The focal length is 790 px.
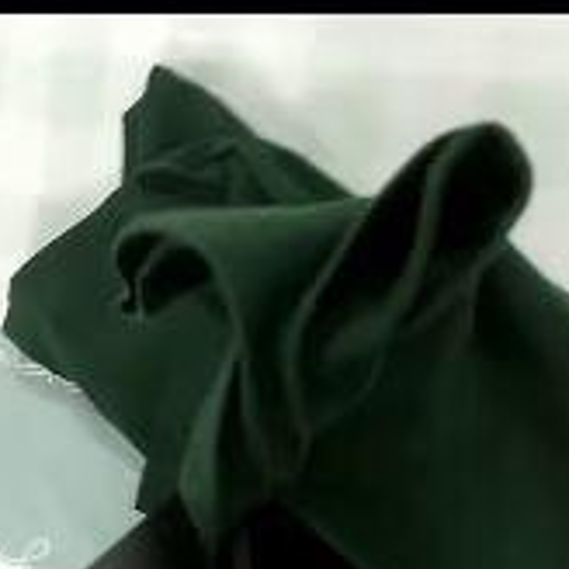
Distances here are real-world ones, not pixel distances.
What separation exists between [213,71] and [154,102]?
0.107 ft

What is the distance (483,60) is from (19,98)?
0.859 feet

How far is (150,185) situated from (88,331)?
0.260ft

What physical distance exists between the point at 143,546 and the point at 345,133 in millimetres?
245

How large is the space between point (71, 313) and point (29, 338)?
0.03 m

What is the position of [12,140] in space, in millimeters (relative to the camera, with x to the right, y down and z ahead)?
(-158, -84, 457)

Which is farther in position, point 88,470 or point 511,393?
point 88,470

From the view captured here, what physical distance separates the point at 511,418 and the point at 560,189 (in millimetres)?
88

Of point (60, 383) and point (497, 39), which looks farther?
point (60, 383)

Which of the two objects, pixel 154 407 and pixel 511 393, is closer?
pixel 511 393

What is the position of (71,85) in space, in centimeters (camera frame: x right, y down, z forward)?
(-11.7, -10.9, 43.6)

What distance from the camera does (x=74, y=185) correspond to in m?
0.43

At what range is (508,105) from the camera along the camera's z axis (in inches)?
12.74

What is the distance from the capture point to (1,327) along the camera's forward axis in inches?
17.88

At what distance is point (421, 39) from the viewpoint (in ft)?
1.12

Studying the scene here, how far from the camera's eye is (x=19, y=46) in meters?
0.46

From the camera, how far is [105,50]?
16.71 inches

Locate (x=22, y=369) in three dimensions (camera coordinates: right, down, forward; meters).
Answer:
(-0.150, 0.048, 0.444)

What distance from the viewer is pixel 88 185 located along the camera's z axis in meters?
0.43

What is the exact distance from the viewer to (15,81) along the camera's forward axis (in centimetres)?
45.6

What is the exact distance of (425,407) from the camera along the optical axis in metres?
0.29
